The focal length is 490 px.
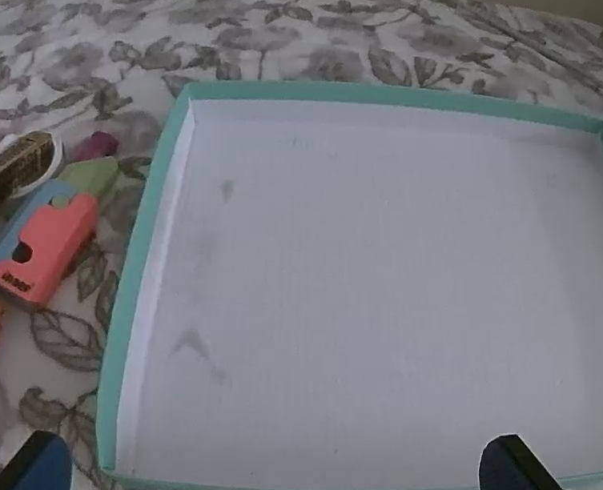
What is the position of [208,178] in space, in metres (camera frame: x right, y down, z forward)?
(-0.053, -0.039, 0.282)

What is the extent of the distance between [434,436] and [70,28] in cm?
46.8

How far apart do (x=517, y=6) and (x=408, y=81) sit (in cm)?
29.5

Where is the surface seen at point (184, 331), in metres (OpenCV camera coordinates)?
(-0.054, 0.040, 0.223)

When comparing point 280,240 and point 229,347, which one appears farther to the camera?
point 280,240

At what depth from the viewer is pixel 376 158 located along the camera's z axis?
296 mm

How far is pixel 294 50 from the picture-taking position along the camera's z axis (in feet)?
1.227

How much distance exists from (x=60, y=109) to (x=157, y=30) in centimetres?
12.4

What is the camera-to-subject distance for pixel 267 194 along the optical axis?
27.5 centimetres

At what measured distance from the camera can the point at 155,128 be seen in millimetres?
314

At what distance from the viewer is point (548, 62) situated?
15.67 inches

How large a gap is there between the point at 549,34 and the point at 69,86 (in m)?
0.463

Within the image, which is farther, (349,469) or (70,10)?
(70,10)

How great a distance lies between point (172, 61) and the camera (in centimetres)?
36.2

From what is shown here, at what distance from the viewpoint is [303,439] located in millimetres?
194

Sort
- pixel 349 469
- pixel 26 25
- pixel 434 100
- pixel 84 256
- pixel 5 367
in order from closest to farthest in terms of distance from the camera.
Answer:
pixel 349 469
pixel 5 367
pixel 84 256
pixel 434 100
pixel 26 25

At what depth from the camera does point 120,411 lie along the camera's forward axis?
18.3 cm

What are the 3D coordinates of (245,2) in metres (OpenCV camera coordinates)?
(-0.050, -0.236, 0.435)

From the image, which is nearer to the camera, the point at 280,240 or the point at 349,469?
the point at 349,469

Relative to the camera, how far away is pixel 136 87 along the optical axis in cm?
34.5

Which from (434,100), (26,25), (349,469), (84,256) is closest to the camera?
(349,469)

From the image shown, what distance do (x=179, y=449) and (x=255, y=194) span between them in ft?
0.473

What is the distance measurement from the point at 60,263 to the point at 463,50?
0.357 metres
